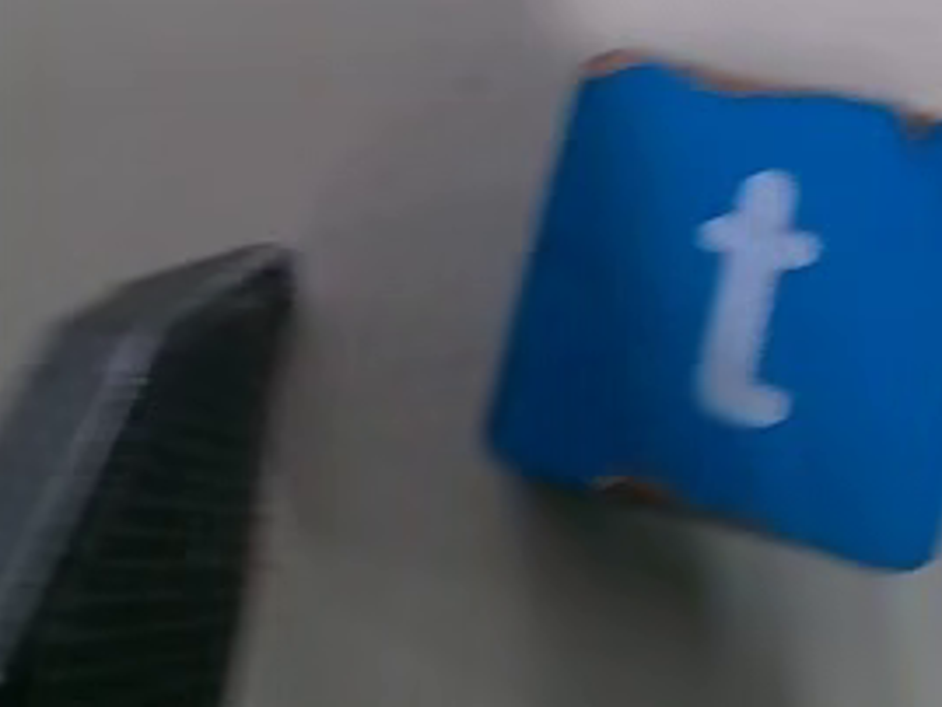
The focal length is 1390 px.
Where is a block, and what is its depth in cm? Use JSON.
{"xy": [758, 274], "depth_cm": 9.2}
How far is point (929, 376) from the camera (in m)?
0.09
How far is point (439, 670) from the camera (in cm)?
9.6
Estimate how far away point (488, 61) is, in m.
0.11
